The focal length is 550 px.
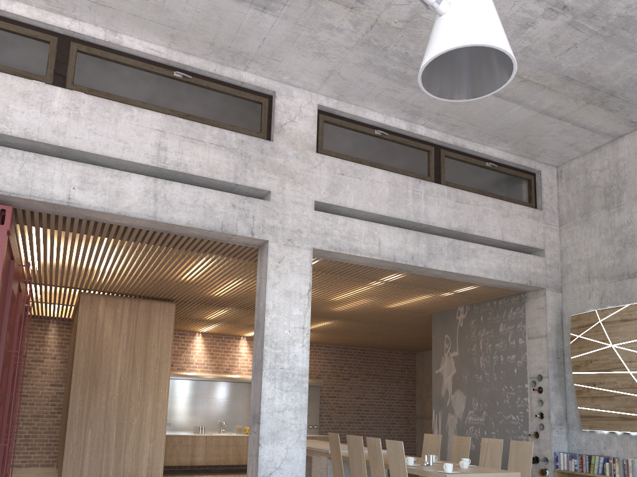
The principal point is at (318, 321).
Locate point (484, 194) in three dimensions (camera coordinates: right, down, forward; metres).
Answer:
(2.27, -1.72, 7.45)

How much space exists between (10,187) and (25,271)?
4111 millimetres

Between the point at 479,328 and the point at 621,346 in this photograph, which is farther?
the point at 479,328

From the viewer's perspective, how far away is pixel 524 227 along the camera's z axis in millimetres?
7580

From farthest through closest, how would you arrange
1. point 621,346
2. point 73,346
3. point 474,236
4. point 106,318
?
point 73,346, point 106,318, point 474,236, point 621,346

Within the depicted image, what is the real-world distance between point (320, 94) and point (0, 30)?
3.26m

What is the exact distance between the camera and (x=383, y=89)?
6253mm

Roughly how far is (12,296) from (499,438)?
6739 mm

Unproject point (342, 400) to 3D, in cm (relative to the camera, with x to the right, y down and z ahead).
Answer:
(65, 219, 1486)

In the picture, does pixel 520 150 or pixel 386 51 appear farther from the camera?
pixel 520 150

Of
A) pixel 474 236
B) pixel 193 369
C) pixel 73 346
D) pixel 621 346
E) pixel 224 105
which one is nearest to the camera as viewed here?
pixel 224 105

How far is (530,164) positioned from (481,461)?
4238 mm

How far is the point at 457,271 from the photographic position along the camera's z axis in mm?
6945

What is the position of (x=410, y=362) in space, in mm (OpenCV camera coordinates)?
(2713, 1231, 16022)

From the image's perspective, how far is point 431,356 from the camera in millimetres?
15476

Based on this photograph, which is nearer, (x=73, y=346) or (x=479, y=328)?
(x=479, y=328)

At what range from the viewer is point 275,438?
558 centimetres

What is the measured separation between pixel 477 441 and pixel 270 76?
602 cm

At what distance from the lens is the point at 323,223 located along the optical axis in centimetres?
617

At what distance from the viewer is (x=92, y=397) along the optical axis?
27.8ft

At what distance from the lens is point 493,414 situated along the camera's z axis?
8250 mm

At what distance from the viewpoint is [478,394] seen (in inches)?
338

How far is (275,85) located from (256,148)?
0.82m
